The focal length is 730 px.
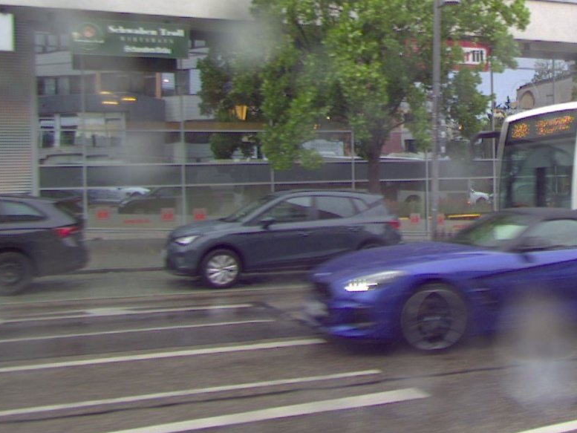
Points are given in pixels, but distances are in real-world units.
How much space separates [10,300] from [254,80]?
10204 mm

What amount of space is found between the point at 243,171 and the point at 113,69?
15.4 ft

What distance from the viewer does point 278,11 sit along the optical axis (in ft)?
57.1

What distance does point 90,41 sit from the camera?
2049 centimetres

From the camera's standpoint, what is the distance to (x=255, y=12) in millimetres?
19033

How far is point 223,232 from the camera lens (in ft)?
39.6

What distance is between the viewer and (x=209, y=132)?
27821 mm

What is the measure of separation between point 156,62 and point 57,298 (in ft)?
42.6

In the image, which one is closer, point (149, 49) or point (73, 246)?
point (73, 246)

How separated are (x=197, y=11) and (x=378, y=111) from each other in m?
6.83

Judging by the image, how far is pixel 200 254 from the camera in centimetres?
1197

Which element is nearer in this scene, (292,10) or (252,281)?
(252,281)

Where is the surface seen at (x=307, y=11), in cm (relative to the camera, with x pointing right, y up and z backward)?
(49, 495, -1840)

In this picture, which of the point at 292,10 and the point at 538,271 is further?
the point at 292,10

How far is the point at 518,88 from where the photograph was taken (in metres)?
25.8

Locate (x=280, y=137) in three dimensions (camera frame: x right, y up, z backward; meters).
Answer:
(-0.17, 1.93, -18.75)

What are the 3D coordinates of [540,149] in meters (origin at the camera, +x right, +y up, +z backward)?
(4.30, 1.09, -11.95)

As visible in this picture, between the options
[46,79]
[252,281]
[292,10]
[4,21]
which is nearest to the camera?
[252,281]

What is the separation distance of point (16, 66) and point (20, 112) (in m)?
1.20

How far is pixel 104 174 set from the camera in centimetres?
2228

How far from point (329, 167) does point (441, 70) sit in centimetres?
638

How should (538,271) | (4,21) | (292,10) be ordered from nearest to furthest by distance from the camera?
(538,271), (292,10), (4,21)

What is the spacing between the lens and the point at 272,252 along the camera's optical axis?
12251 mm
